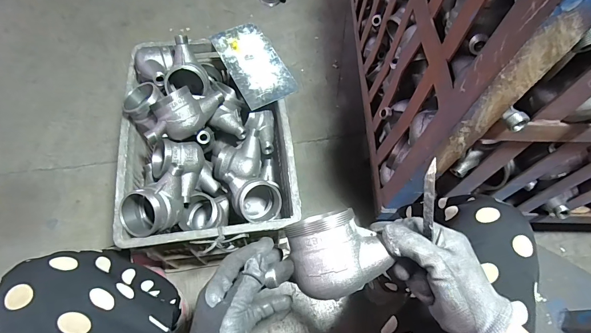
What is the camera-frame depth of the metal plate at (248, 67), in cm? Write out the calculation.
Opposite edges: (233, 27), (277, 100)
Physical size parallel to the image plane ≈ 20.2 cm
Size in the image = sqrt((277 - 233)^2 + (100 - 27)^2) = 85 px
Focal length ≈ 320 px
Distance = focal length * physical size / size in the image = 320 * 20.2 / 85 = 76.0 cm
